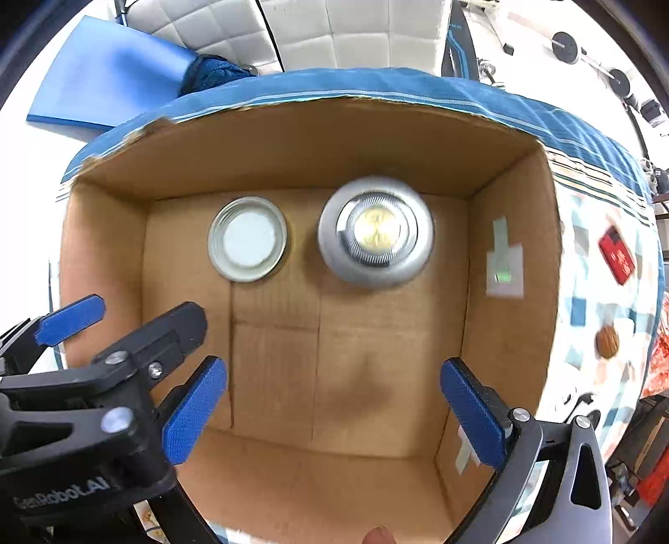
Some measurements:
Prompt: farther from camera: the spot at <487, 302> than the spot at <254, 392>? True or false?
Response: false

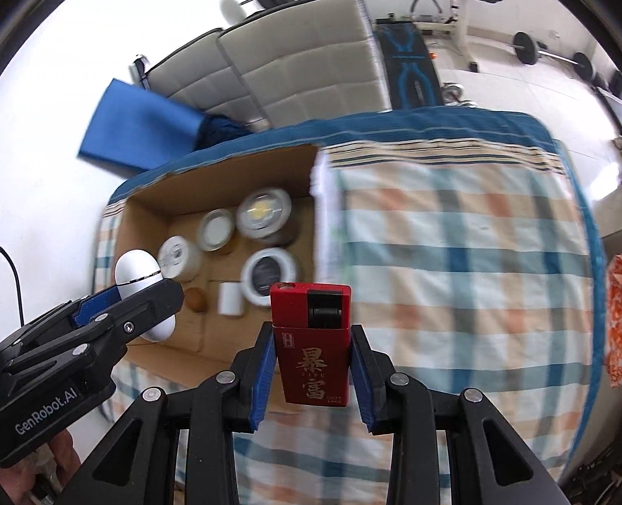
Prompt: farther from camera: the spot at <522, 268> than the spot at <162, 327>? True or false?
Response: true

